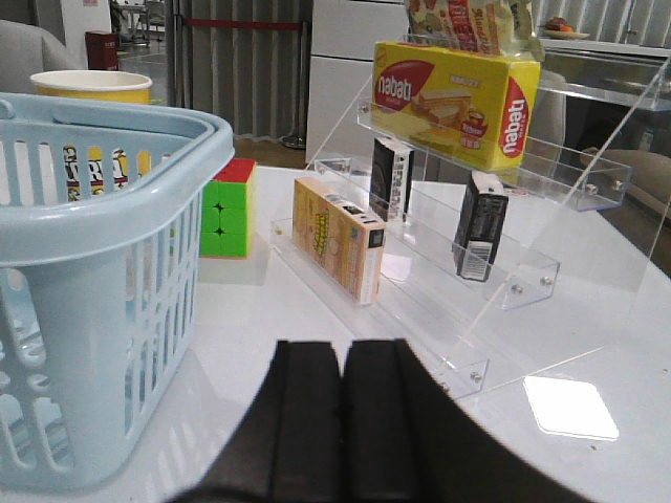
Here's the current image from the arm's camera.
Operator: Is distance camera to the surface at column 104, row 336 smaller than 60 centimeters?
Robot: Yes
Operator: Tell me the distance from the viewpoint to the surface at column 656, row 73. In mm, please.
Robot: It's roughly 381 millimeters from the lens.
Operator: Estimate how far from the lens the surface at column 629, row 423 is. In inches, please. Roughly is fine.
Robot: 15 inches.
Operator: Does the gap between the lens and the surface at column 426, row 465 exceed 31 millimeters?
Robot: Yes
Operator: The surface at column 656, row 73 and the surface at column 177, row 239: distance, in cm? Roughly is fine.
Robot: My estimate is 36 centimeters.
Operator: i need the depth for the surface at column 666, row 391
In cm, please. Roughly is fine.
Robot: The depth is 42 centimeters.
